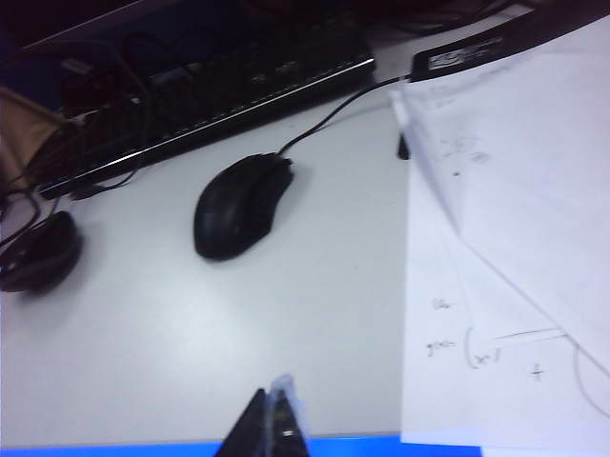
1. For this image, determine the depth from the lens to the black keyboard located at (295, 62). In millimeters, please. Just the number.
489
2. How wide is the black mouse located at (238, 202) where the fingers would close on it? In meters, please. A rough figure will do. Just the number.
0.06
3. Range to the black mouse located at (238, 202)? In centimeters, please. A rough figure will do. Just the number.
33
